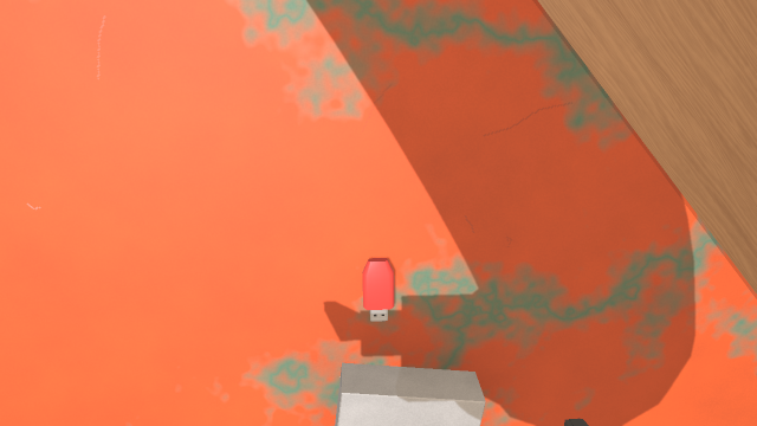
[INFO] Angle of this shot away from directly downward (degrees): 21
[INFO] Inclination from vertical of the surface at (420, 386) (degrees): 0
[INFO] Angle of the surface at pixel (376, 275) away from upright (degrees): 85
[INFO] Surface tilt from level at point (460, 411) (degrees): 0
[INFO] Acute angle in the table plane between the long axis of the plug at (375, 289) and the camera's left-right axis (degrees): 89
